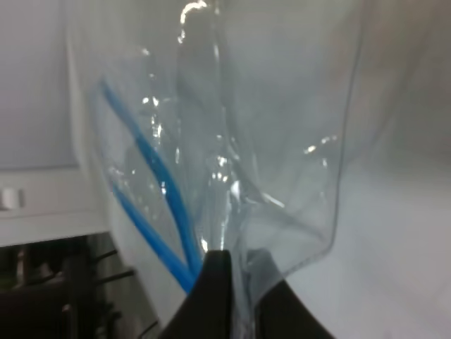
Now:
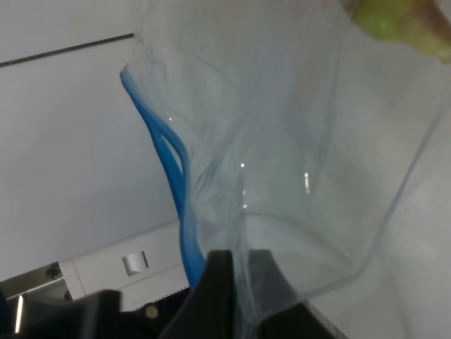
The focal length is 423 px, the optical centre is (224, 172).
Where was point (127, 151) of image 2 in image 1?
[18, 80]
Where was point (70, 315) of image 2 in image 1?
on the gripper
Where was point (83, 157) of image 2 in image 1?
out of view
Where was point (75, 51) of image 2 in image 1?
out of view
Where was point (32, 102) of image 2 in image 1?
out of view
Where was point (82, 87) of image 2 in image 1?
out of view
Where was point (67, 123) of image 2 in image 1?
out of view
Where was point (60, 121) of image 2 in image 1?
out of view
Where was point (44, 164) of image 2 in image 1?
out of view
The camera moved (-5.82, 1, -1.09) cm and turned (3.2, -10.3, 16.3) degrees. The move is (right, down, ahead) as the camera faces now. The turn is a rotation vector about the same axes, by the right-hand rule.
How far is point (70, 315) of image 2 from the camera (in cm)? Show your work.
Same point in image 1: it moves with the camera, so can't triangulate
Depth ≈ 10.8 cm
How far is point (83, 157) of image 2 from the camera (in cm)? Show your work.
Same point in image 1: out of view, so can't triangulate
Depth ≈ 79.4 cm
